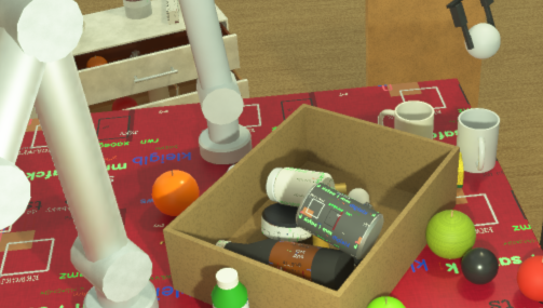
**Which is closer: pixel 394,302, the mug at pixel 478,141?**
pixel 394,302

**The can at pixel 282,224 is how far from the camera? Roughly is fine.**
5 ft

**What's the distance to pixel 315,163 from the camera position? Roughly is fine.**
5 ft

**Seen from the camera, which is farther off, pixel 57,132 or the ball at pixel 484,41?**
the ball at pixel 484,41

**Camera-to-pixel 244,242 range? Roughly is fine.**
5 ft

